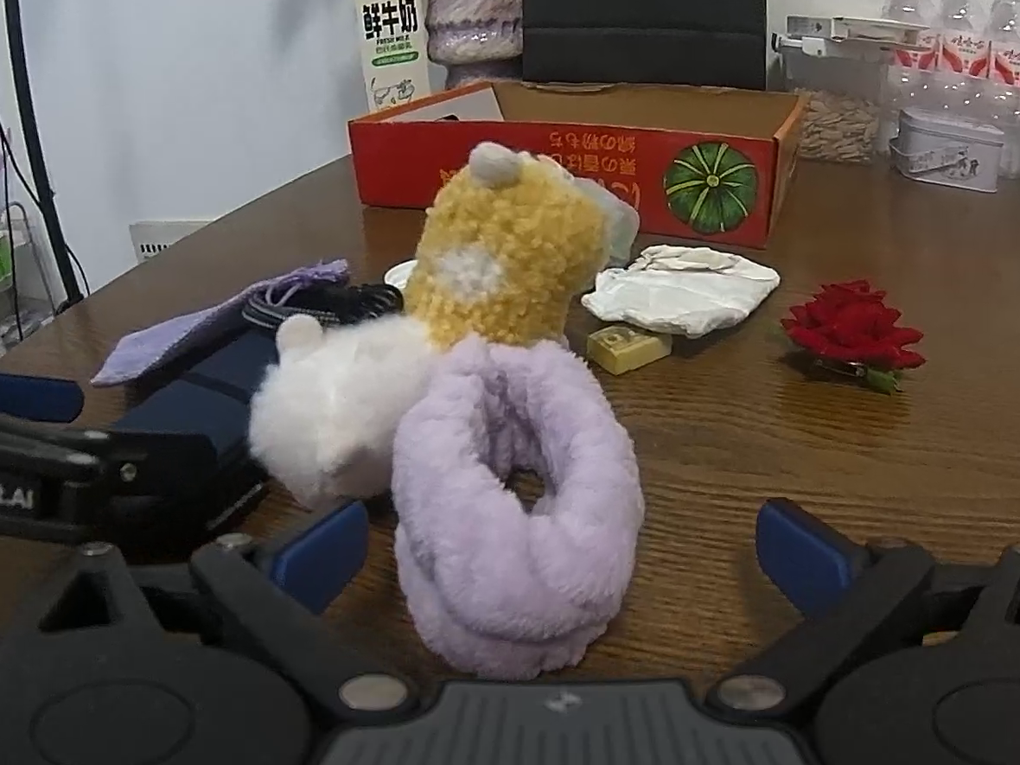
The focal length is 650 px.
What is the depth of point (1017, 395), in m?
0.237
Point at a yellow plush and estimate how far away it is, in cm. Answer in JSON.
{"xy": [512, 257], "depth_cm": 18.6}
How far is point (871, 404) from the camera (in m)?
0.240
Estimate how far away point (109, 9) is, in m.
0.868
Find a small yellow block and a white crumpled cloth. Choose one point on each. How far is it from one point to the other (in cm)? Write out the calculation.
Small yellow block: at (628, 348), depth ≈ 26.2 cm
White crumpled cloth: at (685, 287), depth ≈ 29.5 cm
Offset in the image plane ≈ 4.1 cm
Depth offset = 29.5 − 26.2 = 3.3 cm
Distance = √(offset in the image plane² + depth offset²) = √(4.1² + 3.3²) = 5.3 cm
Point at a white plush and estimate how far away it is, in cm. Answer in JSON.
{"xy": [339, 404], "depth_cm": 16.7}
